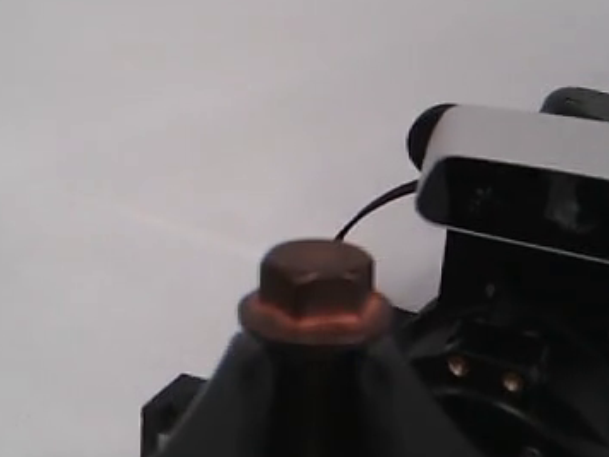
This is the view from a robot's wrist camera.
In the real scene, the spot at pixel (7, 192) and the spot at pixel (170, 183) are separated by thirteen centimetres, point to point.
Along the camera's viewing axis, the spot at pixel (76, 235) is sixty-six centimetres out.
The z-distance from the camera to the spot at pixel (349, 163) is sixty-four centimetres.
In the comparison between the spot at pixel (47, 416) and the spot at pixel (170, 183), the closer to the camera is the spot at pixel (47, 416).
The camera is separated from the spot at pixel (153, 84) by sixty-three centimetres.
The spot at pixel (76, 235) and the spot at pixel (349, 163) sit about twenty-two centimetres from each other.
